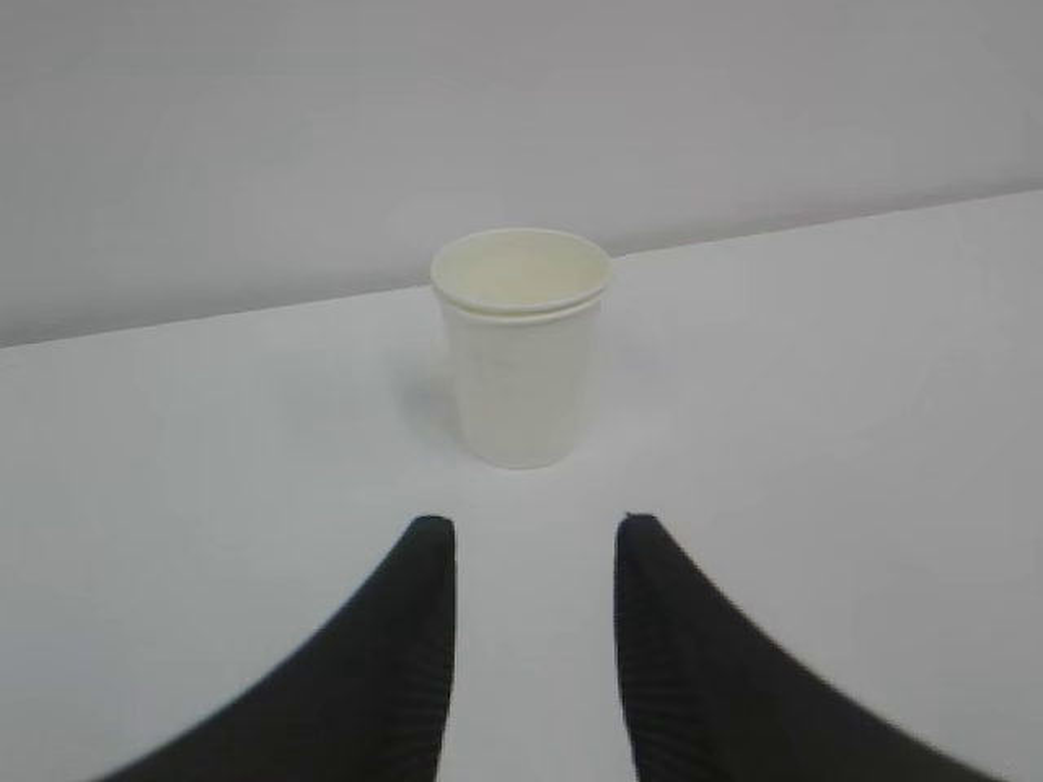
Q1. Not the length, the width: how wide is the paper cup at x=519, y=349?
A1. Something like 6.0 cm.

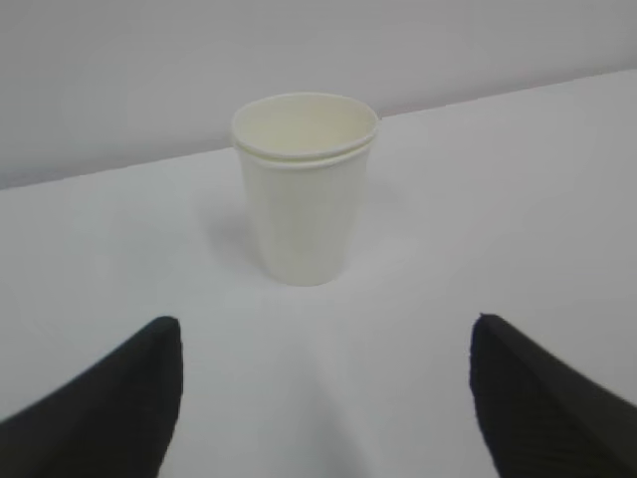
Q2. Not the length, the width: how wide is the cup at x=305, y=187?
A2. Something like 6.1 cm.

